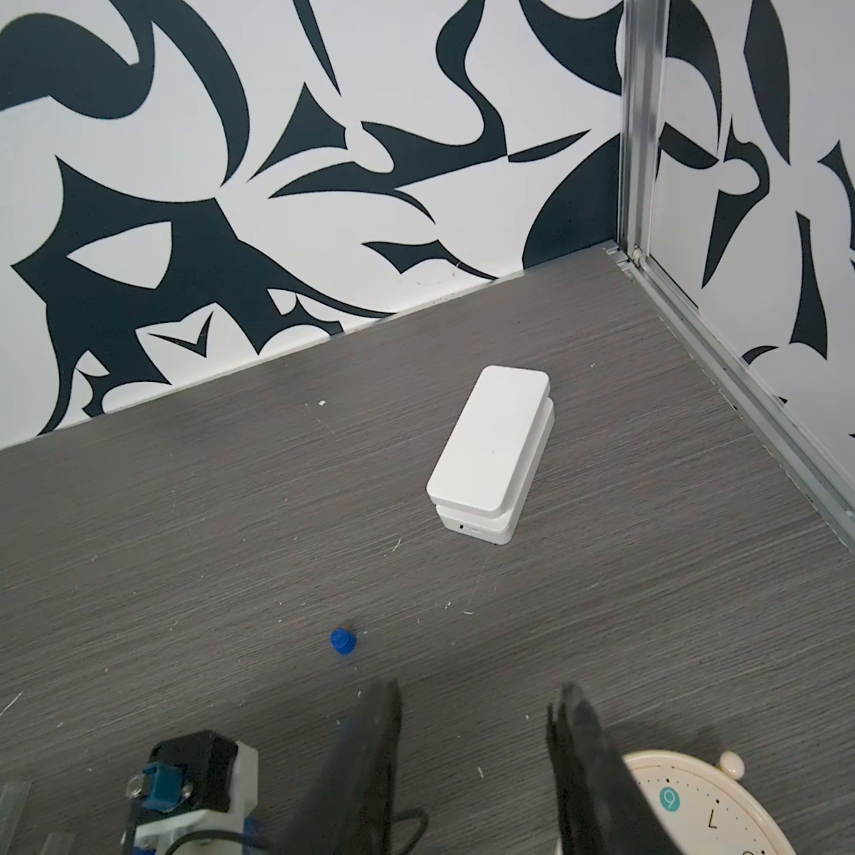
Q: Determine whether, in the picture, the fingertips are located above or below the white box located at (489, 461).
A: below
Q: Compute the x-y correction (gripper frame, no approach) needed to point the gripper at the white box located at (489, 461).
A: 5 millimeters to the left, 105 millimeters down
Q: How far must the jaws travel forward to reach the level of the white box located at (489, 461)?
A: about 274 millimeters
